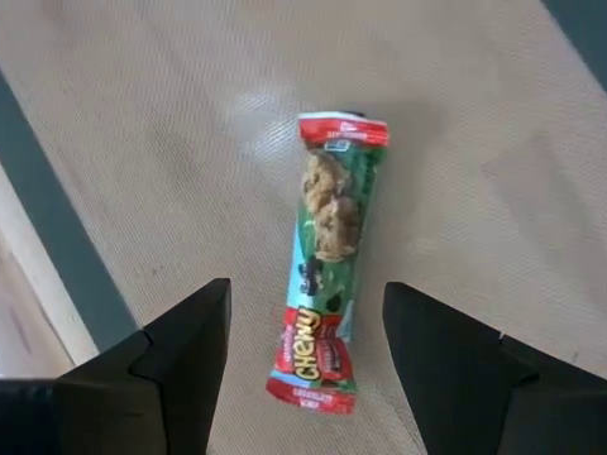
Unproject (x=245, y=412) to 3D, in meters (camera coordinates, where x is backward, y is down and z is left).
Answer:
(-0.210, 0.097, 0.030)

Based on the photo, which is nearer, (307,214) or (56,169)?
(307,214)

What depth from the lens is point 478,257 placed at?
0.665ft

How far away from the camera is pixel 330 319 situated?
184 millimetres

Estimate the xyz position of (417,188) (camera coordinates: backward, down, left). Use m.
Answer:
(-0.207, -0.019, -0.056)

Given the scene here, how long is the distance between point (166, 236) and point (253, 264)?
5.0 cm

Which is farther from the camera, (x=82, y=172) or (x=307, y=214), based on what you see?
(x=82, y=172)

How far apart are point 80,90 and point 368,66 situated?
161 mm

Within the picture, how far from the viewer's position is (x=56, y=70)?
0.23 m

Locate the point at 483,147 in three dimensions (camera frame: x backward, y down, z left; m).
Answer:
(-0.205, -0.039, -0.087)

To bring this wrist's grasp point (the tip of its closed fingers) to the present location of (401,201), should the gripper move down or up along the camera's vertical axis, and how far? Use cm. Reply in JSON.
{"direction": "up", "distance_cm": 3.3}

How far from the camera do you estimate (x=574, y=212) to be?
0.20 m

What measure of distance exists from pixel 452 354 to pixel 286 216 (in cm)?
14.5

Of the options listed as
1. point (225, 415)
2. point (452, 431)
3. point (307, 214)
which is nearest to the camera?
point (452, 431)

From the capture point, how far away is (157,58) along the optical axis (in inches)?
8.72

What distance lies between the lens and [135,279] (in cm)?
21.8

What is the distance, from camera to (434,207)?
0.675 ft

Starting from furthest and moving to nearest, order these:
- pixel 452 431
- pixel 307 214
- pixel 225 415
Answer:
1. pixel 225 415
2. pixel 307 214
3. pixel 452 431

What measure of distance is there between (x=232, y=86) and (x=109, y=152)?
0.255 ft

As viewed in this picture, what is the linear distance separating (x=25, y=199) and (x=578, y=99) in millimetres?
295

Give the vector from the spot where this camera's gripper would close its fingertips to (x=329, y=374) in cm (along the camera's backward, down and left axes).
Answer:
(-7.2, 4.5, -0.8)

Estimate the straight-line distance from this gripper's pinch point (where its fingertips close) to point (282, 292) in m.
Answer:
0.10

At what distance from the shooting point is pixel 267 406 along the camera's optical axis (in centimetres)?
21.0

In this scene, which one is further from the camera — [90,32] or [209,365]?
[90,32]

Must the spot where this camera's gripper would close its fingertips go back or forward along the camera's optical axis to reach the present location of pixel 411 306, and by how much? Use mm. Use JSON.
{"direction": "back", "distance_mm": 19}

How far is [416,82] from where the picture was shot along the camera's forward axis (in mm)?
209

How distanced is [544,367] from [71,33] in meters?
0.27
